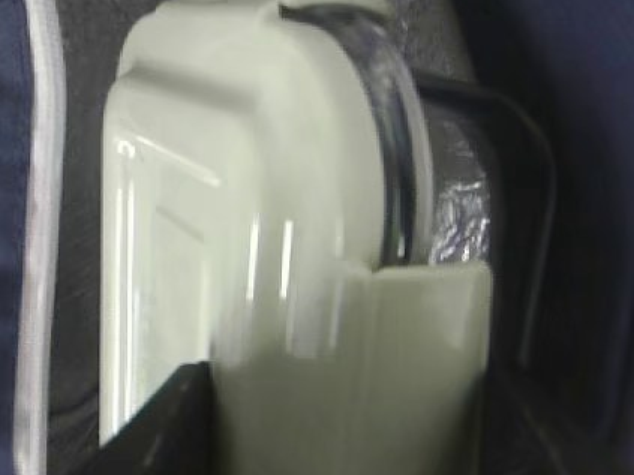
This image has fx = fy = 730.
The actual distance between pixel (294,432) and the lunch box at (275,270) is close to 0.022 metres.
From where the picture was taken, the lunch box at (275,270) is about 0.098 metres away.
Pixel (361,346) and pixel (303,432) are 0.016 metres apart.
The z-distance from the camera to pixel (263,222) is 0.098 metres.
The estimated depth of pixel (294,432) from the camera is 0.100 metres.
